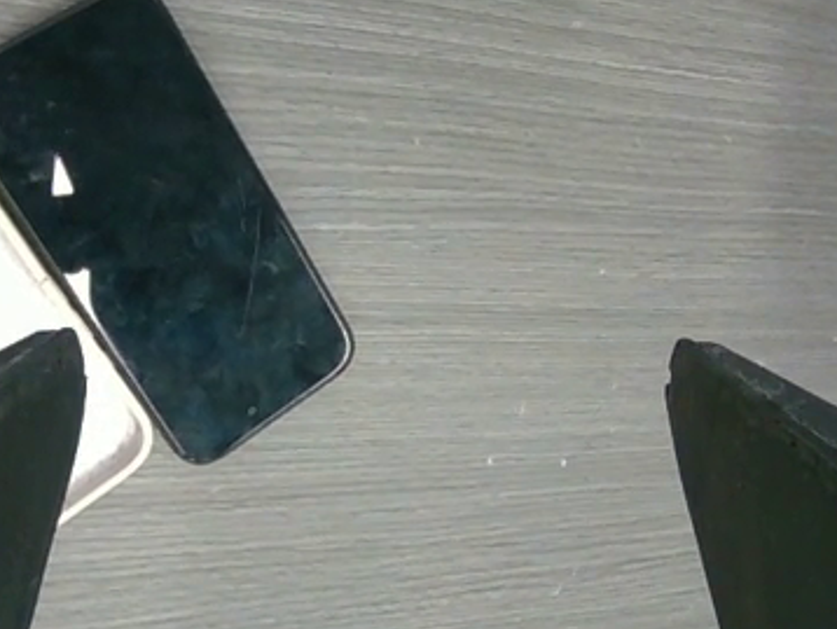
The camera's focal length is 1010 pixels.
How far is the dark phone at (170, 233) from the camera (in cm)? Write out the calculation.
True size ≈ 14.6 cm
Endpoints: (36, 31), (287, 408)
Size in pixels = √((287 − 36)² + (408 − 31)²) = 453 px
Depth = focal length × true size / size in pixels = 1010 × 14.6 / 453 = 32.6 cm
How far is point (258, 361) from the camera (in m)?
0.339
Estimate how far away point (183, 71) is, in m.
0.316
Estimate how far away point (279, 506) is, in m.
0.359
